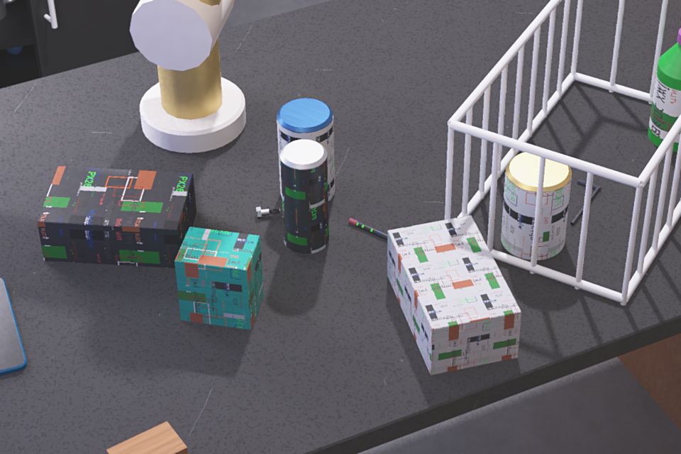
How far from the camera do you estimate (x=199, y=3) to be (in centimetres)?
185.4

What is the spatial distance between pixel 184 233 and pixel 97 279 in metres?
0.113

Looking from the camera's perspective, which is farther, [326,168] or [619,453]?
[619,453]

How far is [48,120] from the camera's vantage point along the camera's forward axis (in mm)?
2034

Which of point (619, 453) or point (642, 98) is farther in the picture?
point (619, 453)

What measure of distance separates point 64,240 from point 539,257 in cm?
54.7

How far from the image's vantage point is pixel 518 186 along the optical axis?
1.748 metres

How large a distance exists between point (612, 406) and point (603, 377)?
2.82 inches

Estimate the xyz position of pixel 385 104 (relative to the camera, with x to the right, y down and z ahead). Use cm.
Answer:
(5.9, -16.0, 205.0)

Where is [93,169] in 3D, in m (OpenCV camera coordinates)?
(-0.293, -0.068, 1.855)

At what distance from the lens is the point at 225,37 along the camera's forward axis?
85.72 inches

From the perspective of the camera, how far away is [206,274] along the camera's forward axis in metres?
1.689

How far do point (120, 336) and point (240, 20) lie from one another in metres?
2.011

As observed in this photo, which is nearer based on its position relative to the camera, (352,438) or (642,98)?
(352,438)

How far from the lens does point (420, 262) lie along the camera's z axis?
1.709 meters

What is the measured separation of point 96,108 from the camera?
6.731ft

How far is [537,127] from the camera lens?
78.68 inches
